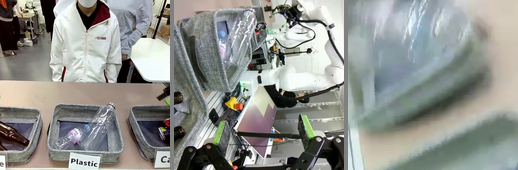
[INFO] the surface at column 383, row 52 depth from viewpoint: 49 centimeters.
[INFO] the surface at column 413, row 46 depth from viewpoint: 46 centimeters.
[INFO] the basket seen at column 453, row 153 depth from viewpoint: 32 centimeters.
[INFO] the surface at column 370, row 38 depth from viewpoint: 52 centimeters.
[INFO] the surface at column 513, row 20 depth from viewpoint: 41 centimeters.
